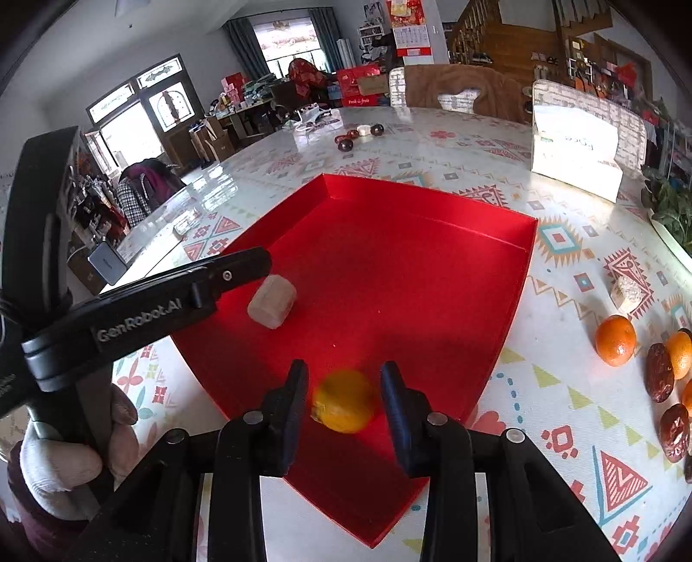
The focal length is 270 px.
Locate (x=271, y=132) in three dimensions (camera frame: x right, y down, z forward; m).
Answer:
(-1.007, -2.372, 3.164)

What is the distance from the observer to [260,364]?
177mm

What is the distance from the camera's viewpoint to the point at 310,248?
24.6 cm

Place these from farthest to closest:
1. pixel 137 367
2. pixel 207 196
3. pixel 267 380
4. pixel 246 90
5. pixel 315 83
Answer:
pixel 246 90 > pixel 315 83 > pixel 207 196 > pixel 137 367 > pixel 267 380

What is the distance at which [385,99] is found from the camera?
6.624ft

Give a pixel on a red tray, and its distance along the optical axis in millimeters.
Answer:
(510,276), 171 millimeters

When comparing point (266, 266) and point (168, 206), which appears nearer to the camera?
point (266, 266)

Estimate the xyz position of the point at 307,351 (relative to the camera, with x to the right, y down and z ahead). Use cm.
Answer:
(-2.3, 3.6, 17.6)

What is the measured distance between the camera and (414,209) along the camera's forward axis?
0.775 feet

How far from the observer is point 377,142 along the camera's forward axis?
41.5 centimetres

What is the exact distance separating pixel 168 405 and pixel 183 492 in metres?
0.171

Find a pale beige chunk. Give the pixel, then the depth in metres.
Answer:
[272, 301], 0.183 metres

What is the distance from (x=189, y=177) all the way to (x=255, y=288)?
4424 mm

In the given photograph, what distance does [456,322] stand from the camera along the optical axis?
16.2cm

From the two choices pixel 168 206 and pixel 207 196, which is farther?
pixel 168 206

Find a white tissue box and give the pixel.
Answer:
[575, 151]

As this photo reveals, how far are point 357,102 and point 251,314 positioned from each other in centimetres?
280.4

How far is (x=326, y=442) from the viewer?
133mm

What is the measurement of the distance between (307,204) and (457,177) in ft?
0.610

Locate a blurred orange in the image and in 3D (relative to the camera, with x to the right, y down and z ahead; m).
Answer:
[344,400], at (0.001, 0.046, 0.114)

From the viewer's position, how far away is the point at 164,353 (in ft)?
0.696
